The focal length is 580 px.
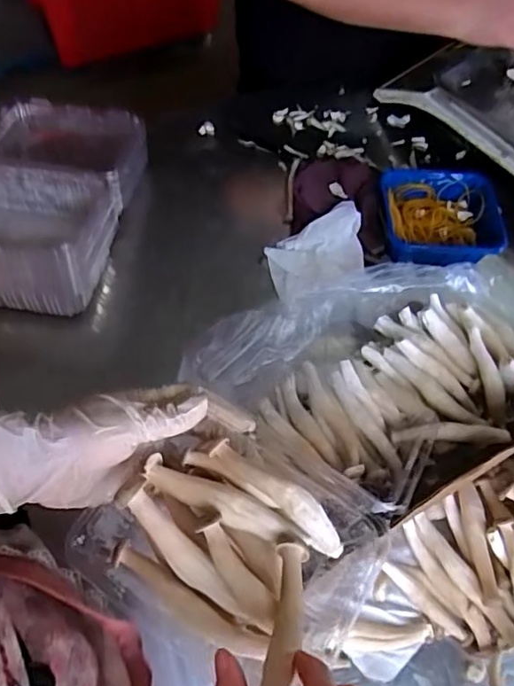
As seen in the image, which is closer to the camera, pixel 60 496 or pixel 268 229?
pixel 60 496

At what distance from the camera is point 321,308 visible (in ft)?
1.97

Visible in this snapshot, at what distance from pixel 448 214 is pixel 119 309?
41.5cm

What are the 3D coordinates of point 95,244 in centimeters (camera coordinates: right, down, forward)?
(-16.1, -10.0, 56.7)

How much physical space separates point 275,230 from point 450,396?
0.970ft

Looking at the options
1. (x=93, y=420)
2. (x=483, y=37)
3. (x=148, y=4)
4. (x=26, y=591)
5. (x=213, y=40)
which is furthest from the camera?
(x=213, y=40)

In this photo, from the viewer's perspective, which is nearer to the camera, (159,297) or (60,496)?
(60,496)

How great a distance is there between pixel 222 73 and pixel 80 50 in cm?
49.2

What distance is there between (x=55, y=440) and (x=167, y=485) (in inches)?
3.28

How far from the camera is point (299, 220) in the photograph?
2.284 feet

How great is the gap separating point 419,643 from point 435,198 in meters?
0.48

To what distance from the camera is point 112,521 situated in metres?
0.41

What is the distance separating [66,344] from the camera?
2.207ft

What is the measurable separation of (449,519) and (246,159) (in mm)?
490

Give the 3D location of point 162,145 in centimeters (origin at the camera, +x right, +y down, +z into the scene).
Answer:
(-12.5, -26.3, 74.4)

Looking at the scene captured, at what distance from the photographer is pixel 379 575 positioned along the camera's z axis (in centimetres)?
54.6

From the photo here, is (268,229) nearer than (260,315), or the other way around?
(260,315)

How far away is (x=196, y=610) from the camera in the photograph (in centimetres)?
37.5

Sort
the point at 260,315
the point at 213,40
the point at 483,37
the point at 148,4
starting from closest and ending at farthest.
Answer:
the point at 260,315
the point at 483,37
the point at 148,4
the point at 213,40

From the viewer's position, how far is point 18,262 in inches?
21.62

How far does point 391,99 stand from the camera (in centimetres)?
77.0

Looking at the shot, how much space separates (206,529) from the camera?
1.220 ft

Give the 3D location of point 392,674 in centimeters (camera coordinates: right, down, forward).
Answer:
(11.5, 27.9, 51.9)
